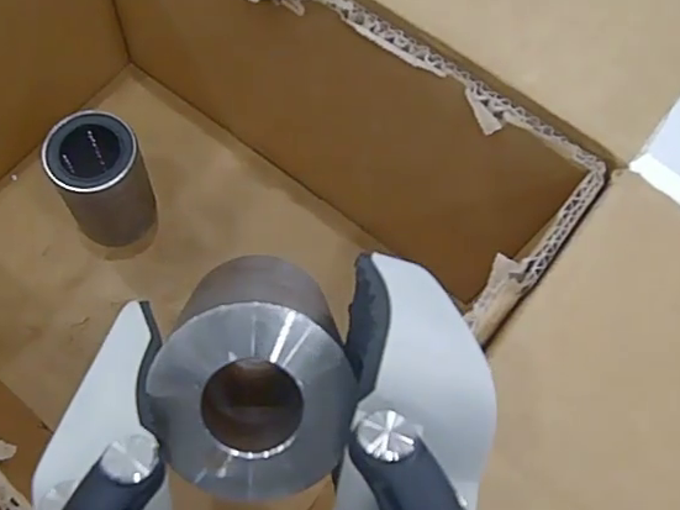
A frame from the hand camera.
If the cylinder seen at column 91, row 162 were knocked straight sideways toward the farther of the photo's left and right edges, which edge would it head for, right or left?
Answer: Right.
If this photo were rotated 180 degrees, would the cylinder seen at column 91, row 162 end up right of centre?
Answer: Yes.
